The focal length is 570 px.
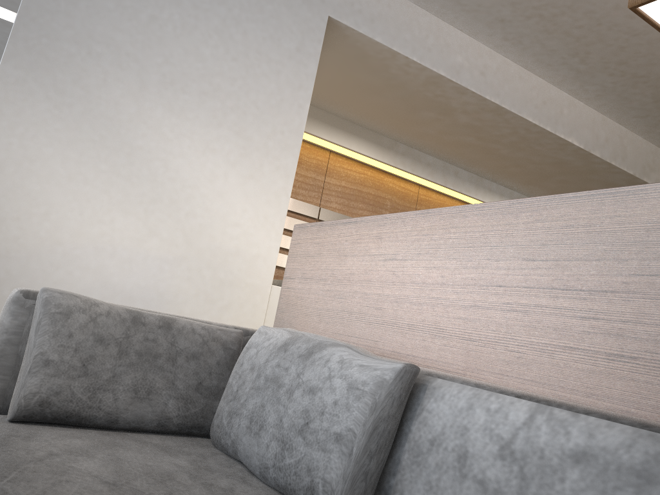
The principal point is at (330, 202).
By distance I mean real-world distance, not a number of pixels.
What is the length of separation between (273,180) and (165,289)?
0.68m

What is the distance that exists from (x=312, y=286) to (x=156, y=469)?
817mm

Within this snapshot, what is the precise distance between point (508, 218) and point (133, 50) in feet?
5.73

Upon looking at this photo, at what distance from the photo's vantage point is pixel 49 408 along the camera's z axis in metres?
1.27

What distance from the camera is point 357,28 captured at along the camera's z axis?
2.94 m

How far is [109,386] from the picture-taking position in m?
1.35

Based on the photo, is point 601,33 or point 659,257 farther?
point 601,33

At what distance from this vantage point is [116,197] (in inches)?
88.1

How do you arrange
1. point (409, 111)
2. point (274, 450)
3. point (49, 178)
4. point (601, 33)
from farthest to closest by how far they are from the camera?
point (409, 111) → point (601, 33) → point (49, 178) → point (274, 450)

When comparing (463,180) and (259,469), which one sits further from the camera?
(463,180)

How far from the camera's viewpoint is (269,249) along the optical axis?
2.57 m

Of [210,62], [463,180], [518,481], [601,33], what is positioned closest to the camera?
[518,481]

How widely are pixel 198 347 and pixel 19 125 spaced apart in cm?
117

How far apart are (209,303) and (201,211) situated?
0.39m

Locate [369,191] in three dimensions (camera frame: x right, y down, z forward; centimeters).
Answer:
(31, -9, 449)

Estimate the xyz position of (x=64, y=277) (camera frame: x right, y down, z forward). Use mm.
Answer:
(-986, 277, 2113)

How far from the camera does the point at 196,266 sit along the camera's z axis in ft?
7.81

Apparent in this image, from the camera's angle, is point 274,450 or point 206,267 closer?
point 274,450

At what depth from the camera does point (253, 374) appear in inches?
52.7

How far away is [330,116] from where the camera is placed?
413 cm

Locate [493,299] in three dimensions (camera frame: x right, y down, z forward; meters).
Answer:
(0.34, 0.20, 1.19)

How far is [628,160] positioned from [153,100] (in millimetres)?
3428

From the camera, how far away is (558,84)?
374 centimetres
